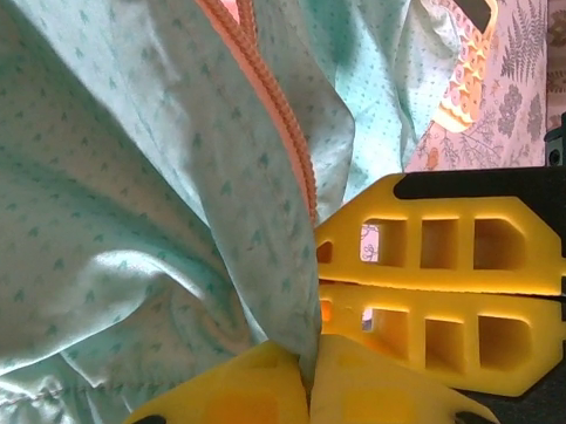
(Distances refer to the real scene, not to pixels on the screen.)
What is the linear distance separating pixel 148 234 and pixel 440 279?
0.078 metres

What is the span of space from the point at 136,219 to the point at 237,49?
0.063 meters

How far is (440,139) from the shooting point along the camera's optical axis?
38.9 centimetres

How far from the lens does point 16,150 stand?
135 millimetres

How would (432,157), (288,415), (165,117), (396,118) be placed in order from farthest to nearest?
(432,157), (396,118), (165,117), (288,415)

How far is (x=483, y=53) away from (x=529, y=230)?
13.31 inches

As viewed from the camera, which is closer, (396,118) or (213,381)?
(213,381)

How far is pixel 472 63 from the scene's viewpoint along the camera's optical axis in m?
0.360

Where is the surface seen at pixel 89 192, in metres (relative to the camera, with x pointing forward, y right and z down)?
(0.132, -0.055, -0.006)

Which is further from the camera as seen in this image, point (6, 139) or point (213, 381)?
point (6, 139)

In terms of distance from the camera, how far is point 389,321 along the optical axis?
4.02 inches

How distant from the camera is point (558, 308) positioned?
87 mm

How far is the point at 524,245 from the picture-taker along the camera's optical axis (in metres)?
0.089

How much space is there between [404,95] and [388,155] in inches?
2.25

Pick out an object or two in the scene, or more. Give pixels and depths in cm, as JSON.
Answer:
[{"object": "orange zipper", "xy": [277, 113], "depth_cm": 8.8}]

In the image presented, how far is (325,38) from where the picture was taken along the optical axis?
0.232 m

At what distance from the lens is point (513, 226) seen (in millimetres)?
90

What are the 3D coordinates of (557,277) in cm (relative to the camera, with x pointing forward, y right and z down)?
(8.6, 5.3, 1.3)
